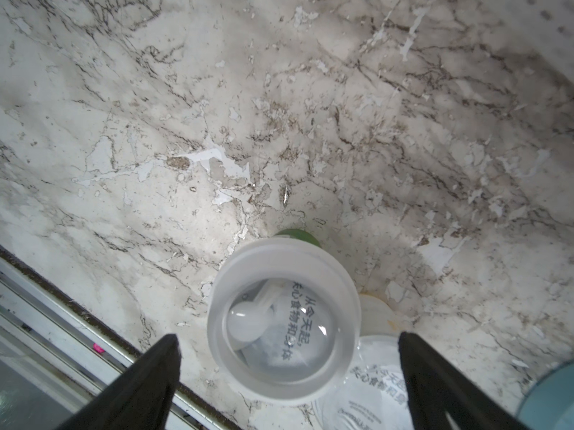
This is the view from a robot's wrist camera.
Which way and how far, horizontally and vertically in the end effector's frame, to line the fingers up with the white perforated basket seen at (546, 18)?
right by 5.5 inches, up by 4.6 inches
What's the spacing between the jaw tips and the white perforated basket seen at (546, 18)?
8.2 inches
